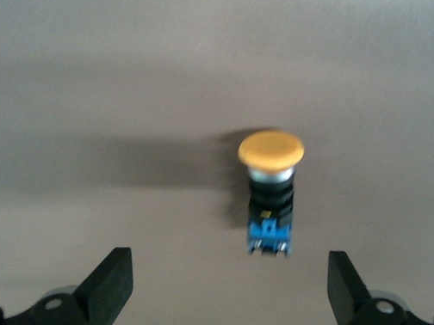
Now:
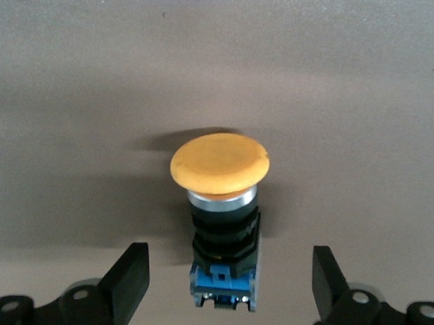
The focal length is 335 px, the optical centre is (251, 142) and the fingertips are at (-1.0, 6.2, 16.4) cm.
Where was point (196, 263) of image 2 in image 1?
[252, 218]
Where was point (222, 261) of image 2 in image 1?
[270, 217]
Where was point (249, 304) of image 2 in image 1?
[286, 251]
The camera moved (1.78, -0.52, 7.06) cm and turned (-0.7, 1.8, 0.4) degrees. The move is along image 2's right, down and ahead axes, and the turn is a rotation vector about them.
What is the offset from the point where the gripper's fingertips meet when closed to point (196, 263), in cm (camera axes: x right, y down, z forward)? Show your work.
Same point in image 1: (252, 218)
Lens distortion: small
Corrected for the turn = (252, 218) rotated by (0.7, -1.8, -0.4) degrees = (242, 214)
Disparity in y = 214 − 263 = -49 px
Pixels from centre = 214 − 142 = 72 px
Depth = (focal length × move down − pixels from centre × move ahead) ÷ disparity = (335 × (-0.52) − 72 × 7.06) ÷ (-49) = (-174.2 − 508.32) ÷ (-49) = -682.52 ÷ (-49) = 13.9 cm
Right of the camera = (x − centre x) × depth ÷ focal length = (196 − 251) × 13.9 ÷ 335 = -2.3 cm
Down from the camera = (y − centre y) × depth ÷ focal length = (263 − 142) × 13.9 ÷ 335 = 5.0 cm
From the fingertips = (right, down, depth) − fingertips = (-2.3, 5.0, 13.9) − (-1.0, 6.2, 16.4) = (-1.3, -1.2, -2.5) cm
Between the fingers? maybe
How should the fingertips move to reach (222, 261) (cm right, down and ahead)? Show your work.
Same point in image 1: (270, 217)
Lens distortion: small
Corrected for the turn = (270, 217) rotated by (0.7, -1.8, -0.4) degrees = (260, 213)
Disparity in y = 213 − 261 = -48 px
Pixels from centre = 213 − 142 = 71 px
Depth = (focal length × move down − pixels from centre × move ahead) ÷ disparity = (335 × (-0.52) − 71 × 7.06) ÷ (-48) = (-174.2 − 501.26) ÷ (-48) = -675.46 ÷ (-48) = 14.1 cm
Right of the camera = (x − centre x) × depth ÷ focal length = (222 − 251) × 14.1 ÷ 335 = -1.2 cm
Down from the camera = (y − centre y) × depth ÷ focal length = (261 − 142) × 14.1 ÷ 335 = 5.0 cm
From the fingertips = (right, down, depth) − fingertips = (-1.2, 5.0, 14.1) − (-1.0, 6.2, 16.4) = (-0.2, -1.2, -2.3) cm
Between the fingers? maybe
